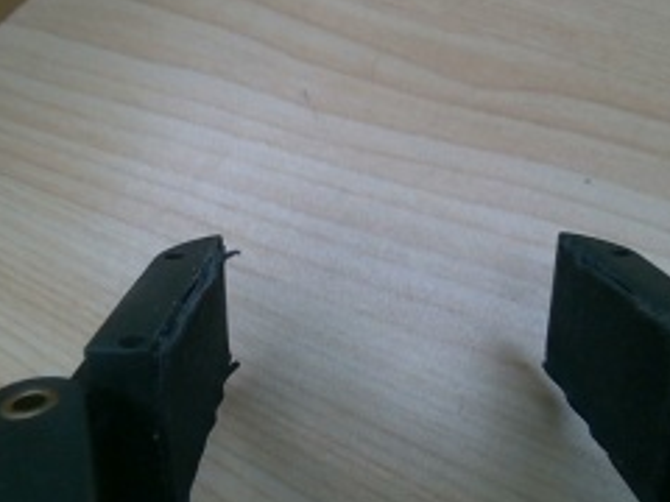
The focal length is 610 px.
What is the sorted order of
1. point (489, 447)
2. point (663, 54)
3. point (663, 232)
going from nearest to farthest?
1. point (489, 447)
2. point (663, 232)
3. point (663, 54)

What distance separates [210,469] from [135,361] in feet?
0.16

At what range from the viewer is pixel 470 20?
157mm

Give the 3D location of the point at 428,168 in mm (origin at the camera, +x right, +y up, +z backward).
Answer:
(21, 18, -133)

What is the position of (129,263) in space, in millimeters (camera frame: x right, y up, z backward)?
(-41, -2, -123)

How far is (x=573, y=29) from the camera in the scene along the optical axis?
0.507 feet

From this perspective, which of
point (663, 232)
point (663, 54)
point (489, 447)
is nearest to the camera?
point (489, 447)

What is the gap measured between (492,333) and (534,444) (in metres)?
0.02

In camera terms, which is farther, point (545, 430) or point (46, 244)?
point (46, 244)

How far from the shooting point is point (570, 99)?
0.468ft

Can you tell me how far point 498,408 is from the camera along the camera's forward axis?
10.7 cm

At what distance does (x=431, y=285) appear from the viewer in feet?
0.39

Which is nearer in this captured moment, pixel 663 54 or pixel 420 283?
pixel 420 283

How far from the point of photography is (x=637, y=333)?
7.0 centimetres

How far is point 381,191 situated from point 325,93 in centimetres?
3.1

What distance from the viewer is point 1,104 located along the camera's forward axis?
0.474ft

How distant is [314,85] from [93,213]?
0.194 feet

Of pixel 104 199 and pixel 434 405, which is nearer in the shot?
pixel 434 405

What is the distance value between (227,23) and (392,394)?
4.16 inches

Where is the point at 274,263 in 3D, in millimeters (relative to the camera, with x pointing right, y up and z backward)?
(-12, -2, -123)

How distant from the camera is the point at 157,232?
0.414 feet

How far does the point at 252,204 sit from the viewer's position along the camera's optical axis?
0.13 m

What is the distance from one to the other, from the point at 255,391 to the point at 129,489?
4.4 centimetres
